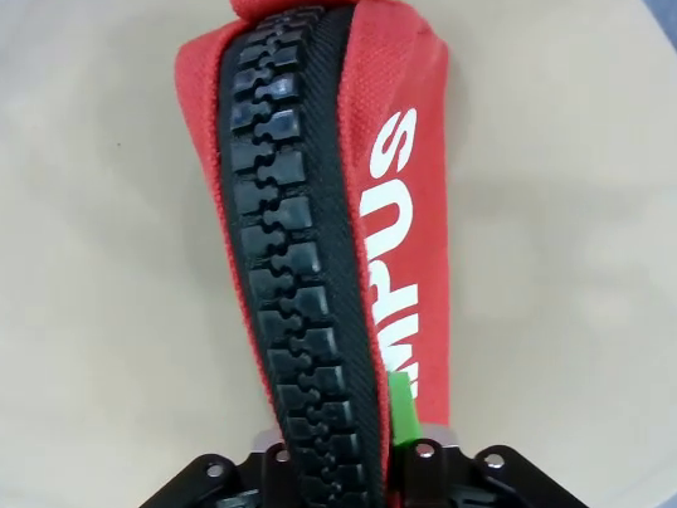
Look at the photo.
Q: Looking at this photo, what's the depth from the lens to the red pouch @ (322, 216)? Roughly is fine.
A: From the lens, the red pouch @ (322, 216) is about 7 centimeters away.
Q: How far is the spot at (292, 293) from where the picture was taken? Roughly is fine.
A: Seen from the camera, the spot at (292, 293) lies at a depth of 7 centimeters.
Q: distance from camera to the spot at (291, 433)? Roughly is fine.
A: The range from the camera to the spot at (291, 433) is 8 centimeters.
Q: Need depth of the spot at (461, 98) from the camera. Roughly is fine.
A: The range from the camera to the spot at (461, 98) is 16 centimeters.
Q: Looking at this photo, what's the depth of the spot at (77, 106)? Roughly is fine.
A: The range from the camera to the spot at (77, 106) is 19 centimeters.
